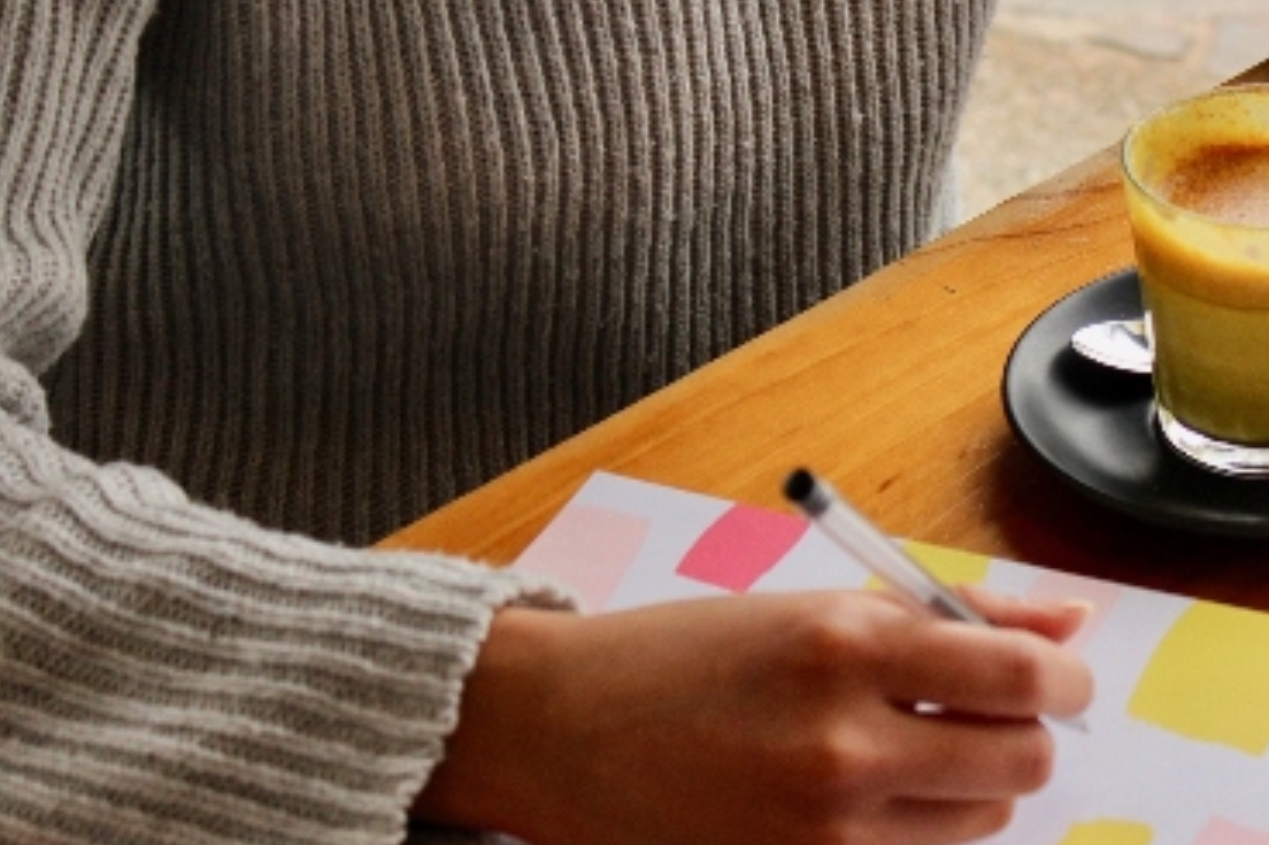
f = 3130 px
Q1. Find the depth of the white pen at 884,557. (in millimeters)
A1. approx. 768 millimeters

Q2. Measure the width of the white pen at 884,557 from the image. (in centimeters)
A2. approx. 0.8 centimeters

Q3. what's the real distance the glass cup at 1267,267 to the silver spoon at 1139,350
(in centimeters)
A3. approx. 7.8 centimeters

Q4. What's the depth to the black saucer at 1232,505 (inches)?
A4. approx. 35.1 inches

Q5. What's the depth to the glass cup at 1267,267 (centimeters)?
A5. approx. 89.4 centimeters

